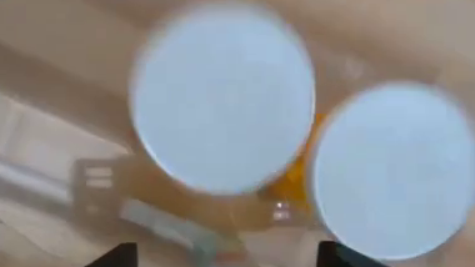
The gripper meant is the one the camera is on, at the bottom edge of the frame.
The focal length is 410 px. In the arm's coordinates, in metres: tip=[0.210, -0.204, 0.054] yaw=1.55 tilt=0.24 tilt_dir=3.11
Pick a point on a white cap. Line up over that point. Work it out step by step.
White cap: pixel (399, 155)
Where the gripper would land: (217, 212)
Offset right in the picture ≈ 0.040 m
Offset up in the picture ≈ 0.028 m
Picture right, in the arm's axes = (cos(yaw), sin(yaw)) = (cos(1.55), sin(1.55)) = (0.021, 1.000)
Picture up, in the arm's axes = (-sin(yaw), cos(yaw)) = (-1.000, 0.021)
Move = offset right × picture right + offset up × picture up = 0.040 × (0.021, 1.000) + 0.028 × (-1.000, 0.021) = (-0.027, 0.041) m
Target = tip + move = (0.210, -0.204) + (-0.027, 0.041) = (0.183, -0.163) m
Length of the move = √((-0.027)² + 0.041²) = 0.049 m
Lined up before moving (within 0.02 m)? 0.049 ≥ 0.02, so no
